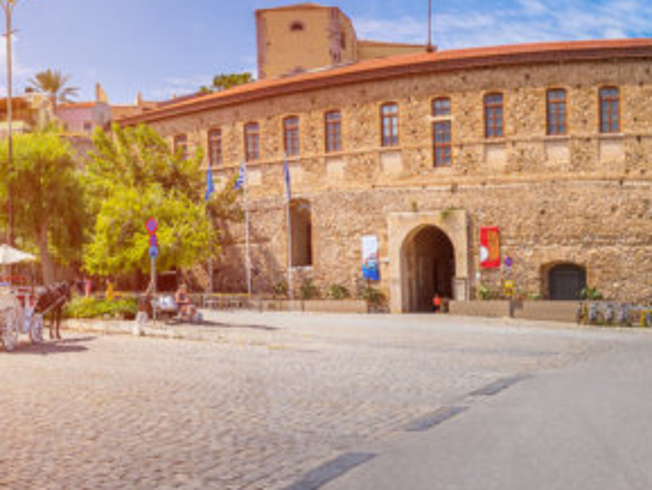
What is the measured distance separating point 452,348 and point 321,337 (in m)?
4.12

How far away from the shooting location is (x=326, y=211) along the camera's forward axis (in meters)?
42.8

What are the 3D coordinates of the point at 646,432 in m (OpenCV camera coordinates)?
(3.51, 2.03, 10.63)

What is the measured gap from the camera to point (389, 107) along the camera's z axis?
135ft

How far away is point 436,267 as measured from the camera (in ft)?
143

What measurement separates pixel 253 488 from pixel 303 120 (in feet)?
121

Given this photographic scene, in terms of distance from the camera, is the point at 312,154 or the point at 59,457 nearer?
the point at 59,457

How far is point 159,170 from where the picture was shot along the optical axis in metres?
45.6

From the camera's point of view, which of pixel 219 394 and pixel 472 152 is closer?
pixel 219 394

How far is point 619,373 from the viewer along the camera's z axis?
1725cm

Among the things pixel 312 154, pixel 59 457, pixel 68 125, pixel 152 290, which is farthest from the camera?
pixel 68 125

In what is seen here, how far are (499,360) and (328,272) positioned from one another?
2344 centimetres

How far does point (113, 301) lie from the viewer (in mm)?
30106

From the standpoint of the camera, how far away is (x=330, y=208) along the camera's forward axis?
42.7m

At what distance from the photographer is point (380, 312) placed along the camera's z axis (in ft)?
131

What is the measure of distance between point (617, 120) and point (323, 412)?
28.8 m

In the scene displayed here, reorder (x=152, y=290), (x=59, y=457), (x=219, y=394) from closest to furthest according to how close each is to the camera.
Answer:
1. (x=59, y=457)
2. (x=219, y=394)
3. (x=152, y=290)

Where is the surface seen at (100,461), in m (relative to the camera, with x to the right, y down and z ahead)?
(-1.99, 1.90, 8.65)

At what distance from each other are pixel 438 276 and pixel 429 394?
30.2 m

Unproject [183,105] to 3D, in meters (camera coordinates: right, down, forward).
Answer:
(-7.19, -7.15, 48.53)

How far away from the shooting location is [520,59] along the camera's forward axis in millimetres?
38402

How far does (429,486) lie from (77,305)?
78.1 ft

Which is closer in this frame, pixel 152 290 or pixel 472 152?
pixel 152 290
